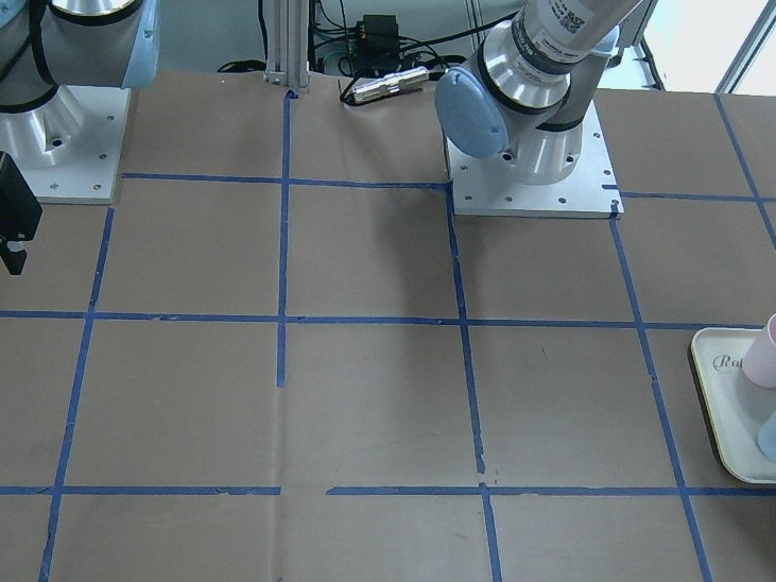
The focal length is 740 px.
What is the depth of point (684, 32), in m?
2.605
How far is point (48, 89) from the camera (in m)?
0.999
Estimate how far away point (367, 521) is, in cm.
83.7
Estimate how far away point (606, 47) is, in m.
0.926
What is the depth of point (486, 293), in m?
1.006
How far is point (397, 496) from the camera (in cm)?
85.8
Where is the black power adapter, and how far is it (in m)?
(377, 34), 2.268 m
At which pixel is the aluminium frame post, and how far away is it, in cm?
(287, 64), 115.8 cm
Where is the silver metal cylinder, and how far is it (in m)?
(389, 84), 1.180 m
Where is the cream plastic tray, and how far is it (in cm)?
(735, 407), 93.6 cm
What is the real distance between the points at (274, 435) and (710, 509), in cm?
52.0
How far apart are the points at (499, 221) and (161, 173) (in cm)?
50.0
